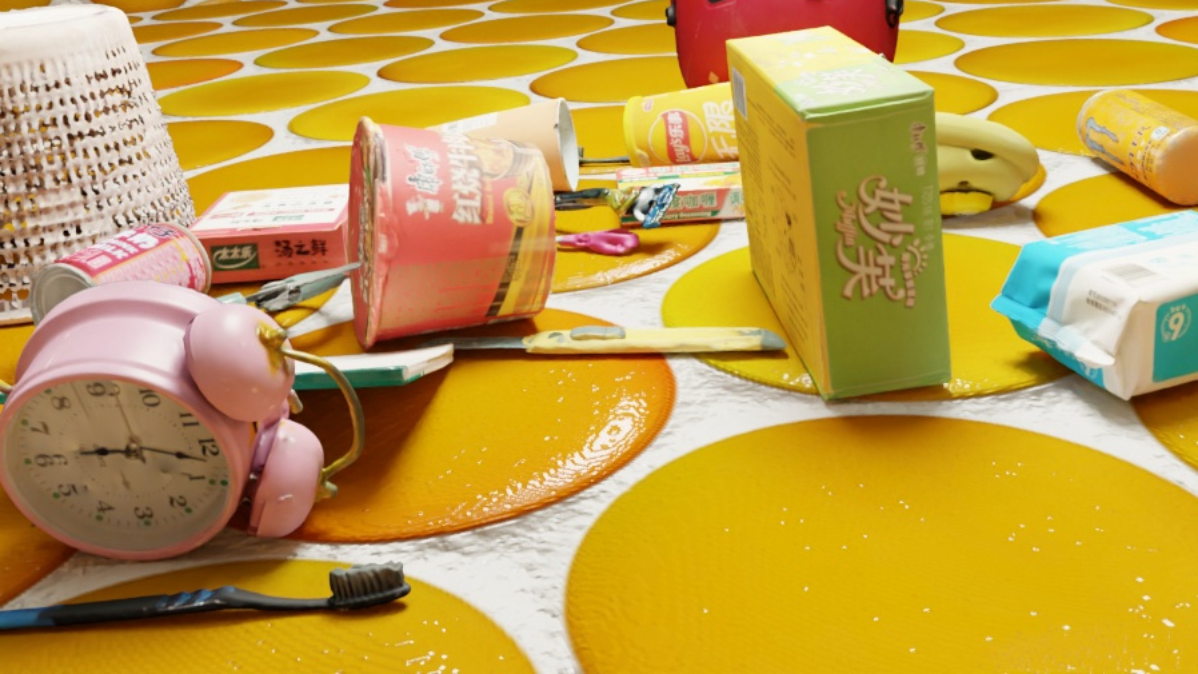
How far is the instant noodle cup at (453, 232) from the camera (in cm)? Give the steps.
Opposite edges: (367, 117), (367, 349)
Actual span ≈ 14.1 cm
Span in the image = 349 - 117 = 232 px
Focal length ≈ 1220 px
Distance from the camera = focal length · actual span / span in the image = 1220 · 14.1 / 232 = 74.1 cm
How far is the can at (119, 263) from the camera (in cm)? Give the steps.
Opposite edges: (30, 287), (207, 252)
Actual span ≈ 11.3 cm
Span in the image = √((207 - 30)² + (287 - 252)²) = 180 px
Distance from the camera = focal length · actual span / span in the image = 1220 · 11.3 / 180 = 76.6 cm
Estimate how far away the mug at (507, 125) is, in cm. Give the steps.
Opposite edges: (434, 128), (574, 128)
Actual span ≈ 11.7 cm
Span in the image = 574 - 434 = 140 px
Distance from the camera = focal length · actual span / span in the image = 1220 · 11.7 / 140 = 102.0 cm
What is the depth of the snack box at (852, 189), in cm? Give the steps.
Opposite edges: (822, 27), (864, 396)
Actual span ≈ 21.0 cm
Span in the image = √((864 - 822)² + (396 - 27)²) = 371 px
Distance from the camera = focal length · actual span / span in the image = 1220 · 21.0 / 371 = 69.1 cm
